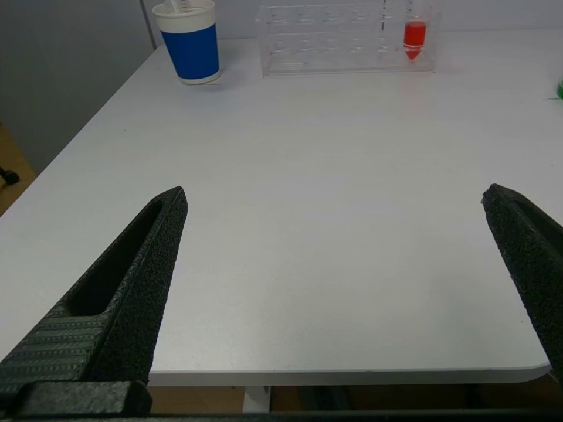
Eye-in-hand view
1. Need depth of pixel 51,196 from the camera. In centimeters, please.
36.5 centimeters.
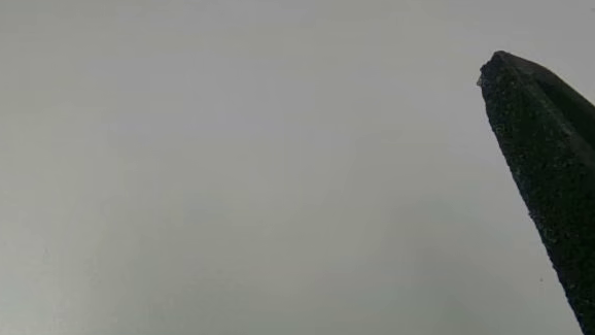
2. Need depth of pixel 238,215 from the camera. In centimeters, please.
26.5 centimeters.
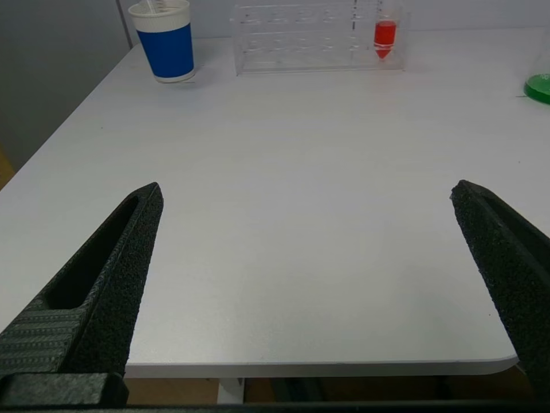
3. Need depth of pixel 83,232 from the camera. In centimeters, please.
30.8 centimeters.
